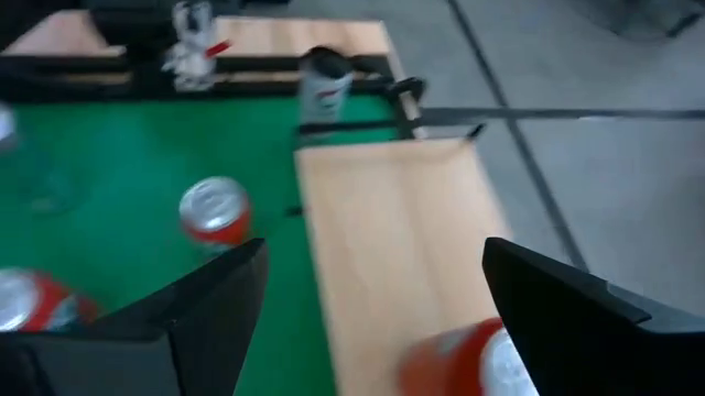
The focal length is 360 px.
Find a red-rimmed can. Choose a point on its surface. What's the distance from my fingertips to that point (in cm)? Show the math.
Where the fingertips would meet: at (384, 255), depth ≈ 10.9 cm
Red-rimmed can: at (214, 207), depth ≈ 33.6 cm
Forward = object depth - fingertip depth = 33.6 - 10.9 = 22.7 cm
Right of the fingertips ≈ -13.8 cm
Down from the fingertips ≈ -0.7 cm
Straight-line distance = sqrt(forward^2 + right^2 + down^2) = sqrt(22.7^2 + (-13.8)^2 + (-0.7)^2) = 26.6 cm
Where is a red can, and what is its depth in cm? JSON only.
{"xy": [40, 306], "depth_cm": 27.2}
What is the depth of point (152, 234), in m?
0.430
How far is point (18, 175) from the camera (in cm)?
34.7
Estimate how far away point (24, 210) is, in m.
0.411
